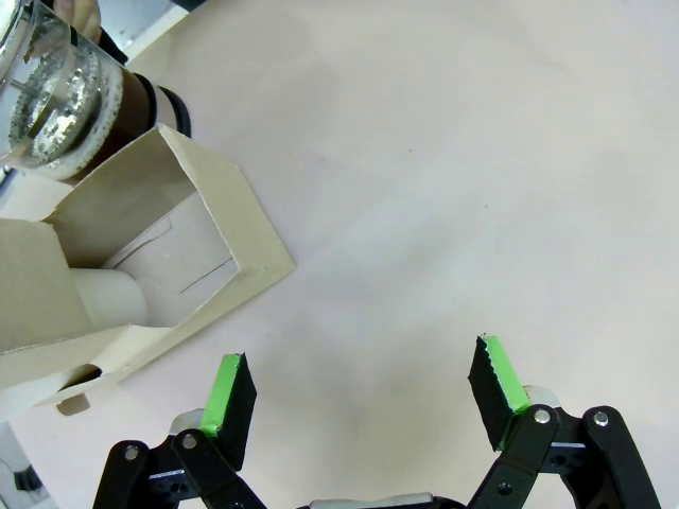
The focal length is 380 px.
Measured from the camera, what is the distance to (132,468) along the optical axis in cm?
8.1

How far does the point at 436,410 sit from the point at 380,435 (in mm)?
40

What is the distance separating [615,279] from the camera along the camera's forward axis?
0.215 meters

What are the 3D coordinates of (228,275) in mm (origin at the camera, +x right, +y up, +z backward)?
(-75, -10, -253)

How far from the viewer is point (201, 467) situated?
0.082 meters

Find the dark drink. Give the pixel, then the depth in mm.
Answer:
(134,101), 201 mm

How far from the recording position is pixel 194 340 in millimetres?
255

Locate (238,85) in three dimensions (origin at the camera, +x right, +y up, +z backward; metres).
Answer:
(-0.075, 0.130, -0.260)

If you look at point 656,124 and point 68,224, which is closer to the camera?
point 68,224

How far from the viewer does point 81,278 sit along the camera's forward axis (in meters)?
0.199

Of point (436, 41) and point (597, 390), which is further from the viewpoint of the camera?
point (436, 41)

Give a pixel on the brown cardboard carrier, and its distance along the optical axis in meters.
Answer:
[201, 229], 0.258 meters

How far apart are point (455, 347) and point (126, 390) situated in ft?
0.815

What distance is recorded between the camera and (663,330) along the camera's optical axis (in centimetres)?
20.6

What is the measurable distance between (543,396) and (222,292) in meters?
0.133

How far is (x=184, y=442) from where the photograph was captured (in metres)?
0.088

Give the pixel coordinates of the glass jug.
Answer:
[59,101]

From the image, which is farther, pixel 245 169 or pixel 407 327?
pixel 245 169

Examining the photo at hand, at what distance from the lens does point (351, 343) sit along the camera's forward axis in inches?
9.41

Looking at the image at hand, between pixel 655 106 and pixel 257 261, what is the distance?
315 millimetres
